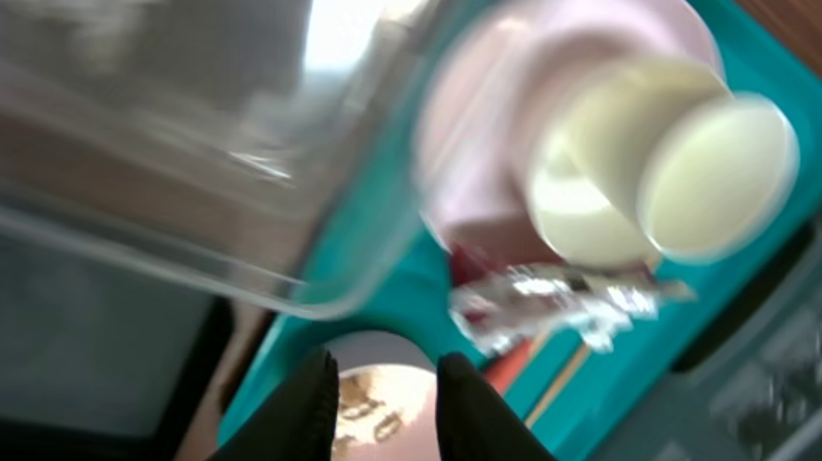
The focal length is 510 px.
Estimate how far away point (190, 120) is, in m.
0.25
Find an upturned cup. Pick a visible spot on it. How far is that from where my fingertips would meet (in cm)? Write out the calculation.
Where the fingertips would meet: at (383, 371), depth ≈ 9.5 cm
Upturned cup: at (714, 176), depth ≈ 21.9 cm
Ahead = object depth - fingertip depth = 21.9 - 9.5 = 12.4 cm
Right of the fingertips ≈ 14.3 cm
Down from the fingertips ≈ -4.1 cm
Distance = sqrt(ahead^2 + right^2 + down^2) = sqrt(12.4^2 + 14.3^2 + (-4.1)^2) = 19.4 cm
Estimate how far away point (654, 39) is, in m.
0.28
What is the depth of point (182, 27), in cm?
23.1
